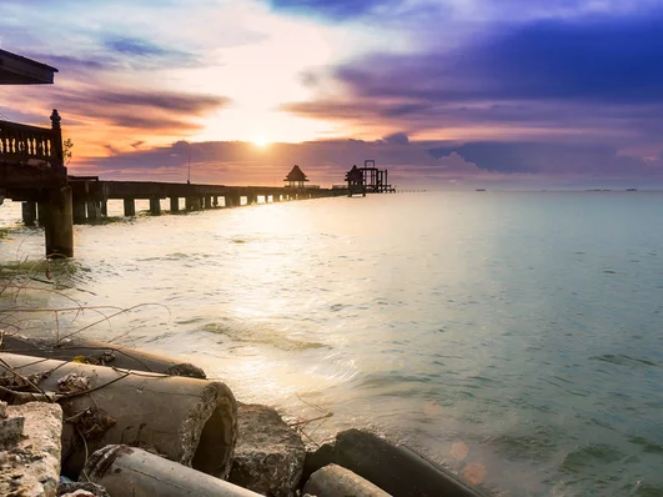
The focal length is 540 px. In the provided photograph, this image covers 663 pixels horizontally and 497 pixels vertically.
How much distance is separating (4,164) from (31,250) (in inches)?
356

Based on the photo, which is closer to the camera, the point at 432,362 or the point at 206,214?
the point at 432,362

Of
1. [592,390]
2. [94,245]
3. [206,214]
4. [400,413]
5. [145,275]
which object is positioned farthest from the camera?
[206,214]

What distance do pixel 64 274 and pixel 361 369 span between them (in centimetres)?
1051

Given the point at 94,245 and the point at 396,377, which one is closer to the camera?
the point at 396,377

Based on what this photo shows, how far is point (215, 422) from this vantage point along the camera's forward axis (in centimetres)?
389

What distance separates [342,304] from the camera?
13.8 m

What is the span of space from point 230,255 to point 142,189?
1404cm

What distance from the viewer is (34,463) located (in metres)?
2.56

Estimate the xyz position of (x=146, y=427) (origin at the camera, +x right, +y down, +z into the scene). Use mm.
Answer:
(-1203, 1167, 3482)

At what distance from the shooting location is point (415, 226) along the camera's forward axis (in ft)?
171

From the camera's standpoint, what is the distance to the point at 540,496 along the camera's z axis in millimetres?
4827

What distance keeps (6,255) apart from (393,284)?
530 inches

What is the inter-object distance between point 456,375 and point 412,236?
31497mm

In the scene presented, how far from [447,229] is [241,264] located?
32.3m

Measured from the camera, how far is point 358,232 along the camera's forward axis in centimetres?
4157

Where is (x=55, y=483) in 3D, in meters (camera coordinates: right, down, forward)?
(-1.27, 1.09, 2.47)

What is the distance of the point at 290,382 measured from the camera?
7.23m

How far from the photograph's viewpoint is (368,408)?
21.7 ft

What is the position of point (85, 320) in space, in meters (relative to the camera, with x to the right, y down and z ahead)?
(-4.56, 1.33, 9.91)

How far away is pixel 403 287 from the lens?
1691 cm

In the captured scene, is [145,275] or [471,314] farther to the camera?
[145,275]

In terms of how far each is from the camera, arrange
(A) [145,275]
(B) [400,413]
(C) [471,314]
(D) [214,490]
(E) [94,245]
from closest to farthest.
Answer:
1. (D) [214,490]
2. (B) [400,413]
3. (C) [471,314]
4. (A) [145,275]
5. (E) [94,245]
